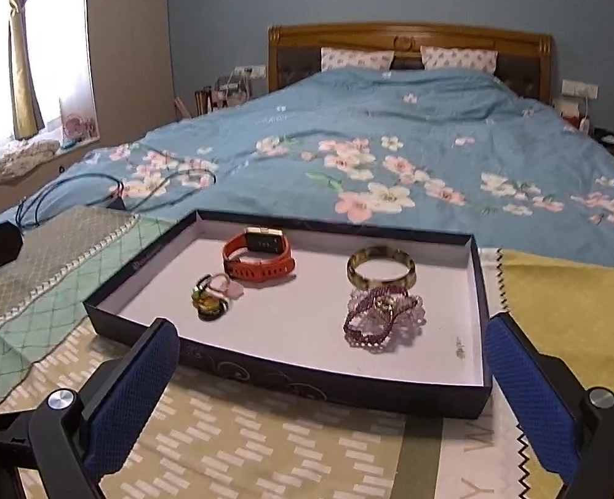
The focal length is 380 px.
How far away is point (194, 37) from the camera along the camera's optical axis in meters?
2.503

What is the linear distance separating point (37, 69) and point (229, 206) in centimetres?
238.6

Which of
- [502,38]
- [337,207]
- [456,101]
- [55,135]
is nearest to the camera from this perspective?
[337,207]

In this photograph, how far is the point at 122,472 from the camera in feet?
0.572

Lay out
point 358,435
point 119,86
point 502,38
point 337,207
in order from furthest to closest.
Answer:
point 119,86 > point 502,38 > point 337,207 > point 358,435

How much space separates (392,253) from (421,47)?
2.000 metres

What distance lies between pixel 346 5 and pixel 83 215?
220.7cm

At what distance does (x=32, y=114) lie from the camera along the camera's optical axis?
191.1 centimetres

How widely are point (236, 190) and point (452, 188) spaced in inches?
17.31

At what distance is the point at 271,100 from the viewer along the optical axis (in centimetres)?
167.0

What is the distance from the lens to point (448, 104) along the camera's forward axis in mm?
1526

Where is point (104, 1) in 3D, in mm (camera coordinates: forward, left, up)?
(1886, 1417, 1632)

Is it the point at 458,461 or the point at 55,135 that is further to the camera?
the point at 55,135

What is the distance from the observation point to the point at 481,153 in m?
0.971

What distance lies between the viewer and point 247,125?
1.219m

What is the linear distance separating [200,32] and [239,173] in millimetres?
2371

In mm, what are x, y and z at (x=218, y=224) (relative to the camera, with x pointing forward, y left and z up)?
(412, 99, 26)

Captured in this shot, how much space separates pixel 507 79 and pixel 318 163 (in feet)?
5.594

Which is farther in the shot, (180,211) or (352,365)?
(180,211)

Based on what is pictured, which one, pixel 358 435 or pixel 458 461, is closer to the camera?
pixel 458 461

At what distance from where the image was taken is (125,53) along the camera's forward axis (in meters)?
2.209

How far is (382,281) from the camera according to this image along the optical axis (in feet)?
1.032

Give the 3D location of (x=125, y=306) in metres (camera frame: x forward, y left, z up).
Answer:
(0.312, 0.164, -0.053)
